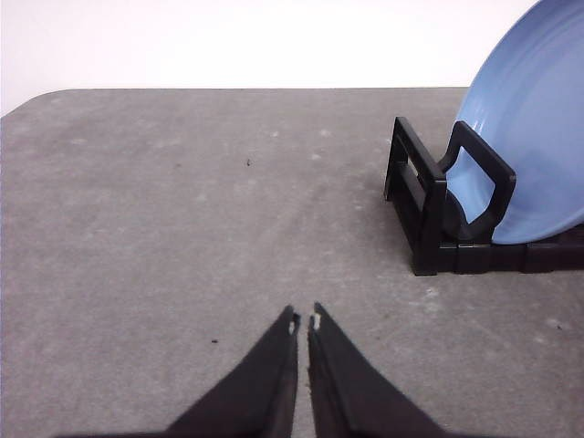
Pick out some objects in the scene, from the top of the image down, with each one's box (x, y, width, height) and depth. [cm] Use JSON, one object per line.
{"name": "blue plate", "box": [447, 0, 137, 245], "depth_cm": 35.6}
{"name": "black dish rack", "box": [384, 117, 200, 159], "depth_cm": 29.3}

